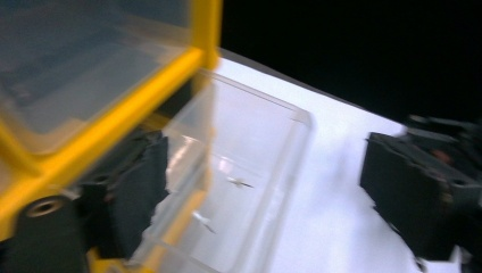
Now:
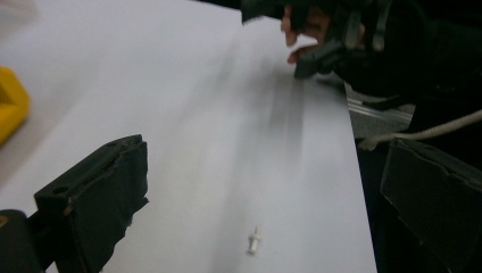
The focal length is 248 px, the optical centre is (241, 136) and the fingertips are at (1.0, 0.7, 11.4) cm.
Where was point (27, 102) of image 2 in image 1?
[208, 187]
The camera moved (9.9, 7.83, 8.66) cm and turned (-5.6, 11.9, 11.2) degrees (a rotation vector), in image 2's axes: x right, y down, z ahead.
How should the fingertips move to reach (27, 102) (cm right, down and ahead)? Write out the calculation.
Same point in image 1: (208, 187)
Lens distortion: small
Corrected for the turn = (208, 187) rotated by (5.6, -11.9, -11.2) degrees = (163, 175)
Parallax in x = 163 - 27 = 136 px
Pixels from centre = 163 - 241 = -78 px
Depth = (focal length * move right - pixels from centre * move ahead) / parallax = (248 * 9.9 - (-78) * 8.66) / 136 = (2455.2 - (-675.48)) / 136 = 3130.68 / 136 = 23.0 cm
Right of the camera ≈ -20.0 cm
Down from the camera ≈ -3.2 cm
From the fingertips = (right, down, depth) - fingertips = (-20.0, -3.2, 23.0) - (1.0, 0.7, 11.4) = (-21.0, -3.9, 11.6) cm
Between the fingers? no
